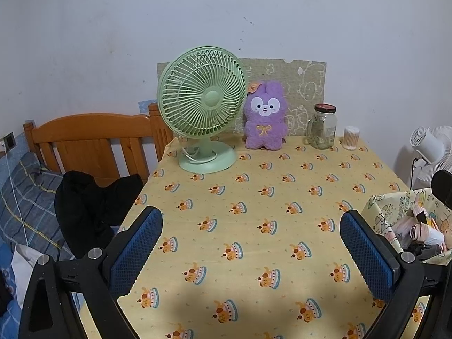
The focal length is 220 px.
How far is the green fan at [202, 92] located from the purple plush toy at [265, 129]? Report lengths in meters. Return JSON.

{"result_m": 0.275}

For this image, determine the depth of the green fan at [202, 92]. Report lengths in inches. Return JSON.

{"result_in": 17.1}

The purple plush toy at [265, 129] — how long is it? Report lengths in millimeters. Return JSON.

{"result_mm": 218}

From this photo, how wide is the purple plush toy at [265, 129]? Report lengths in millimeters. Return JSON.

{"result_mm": 124}

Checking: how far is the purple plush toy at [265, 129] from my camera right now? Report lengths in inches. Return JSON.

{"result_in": 25.9}

